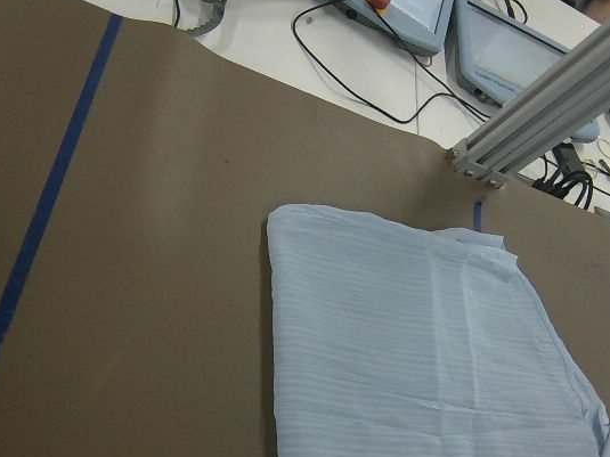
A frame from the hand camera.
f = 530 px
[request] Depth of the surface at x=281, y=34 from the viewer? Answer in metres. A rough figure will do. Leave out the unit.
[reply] 0.73
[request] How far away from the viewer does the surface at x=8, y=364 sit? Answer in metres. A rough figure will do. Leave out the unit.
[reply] 0.32
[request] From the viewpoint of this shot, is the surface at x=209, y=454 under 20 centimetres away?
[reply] No
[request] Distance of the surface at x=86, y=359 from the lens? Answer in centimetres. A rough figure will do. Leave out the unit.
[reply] 34
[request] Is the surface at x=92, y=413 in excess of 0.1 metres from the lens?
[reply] Yes
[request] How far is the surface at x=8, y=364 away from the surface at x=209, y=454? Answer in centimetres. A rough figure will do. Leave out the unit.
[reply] 14
